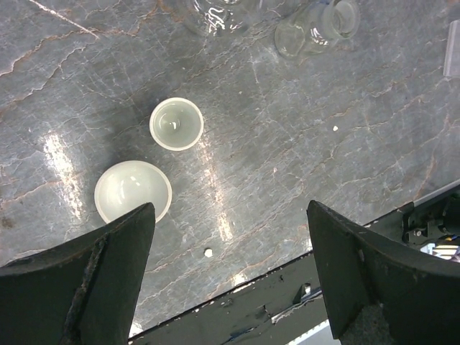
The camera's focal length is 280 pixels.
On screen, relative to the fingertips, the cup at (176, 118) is higher.
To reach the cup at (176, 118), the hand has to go left.
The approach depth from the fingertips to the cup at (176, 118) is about 13 cm.
